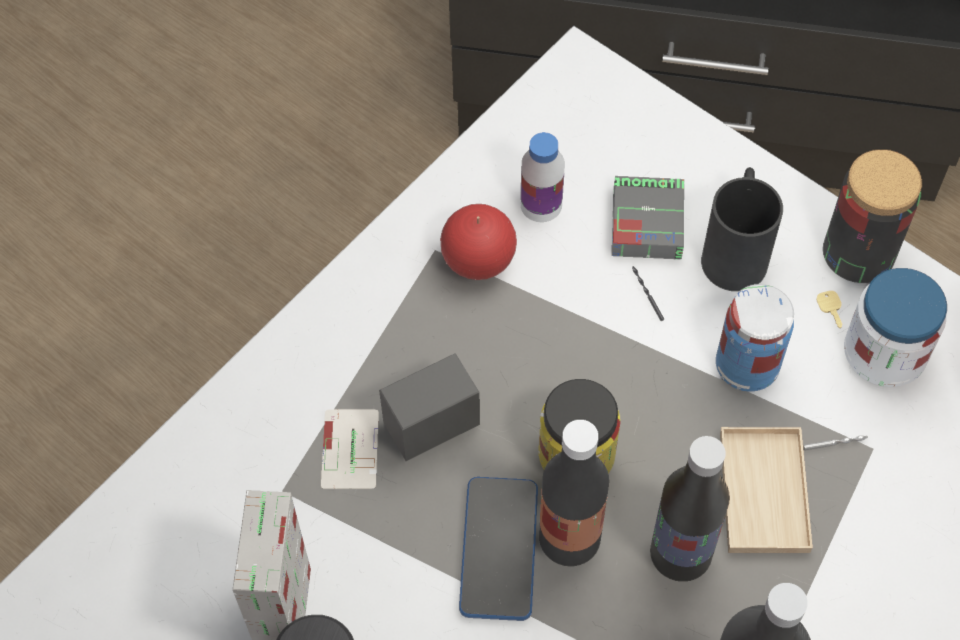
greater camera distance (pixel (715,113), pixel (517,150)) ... pixel (715,113)
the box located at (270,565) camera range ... 1.43 m
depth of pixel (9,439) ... 2.73 m
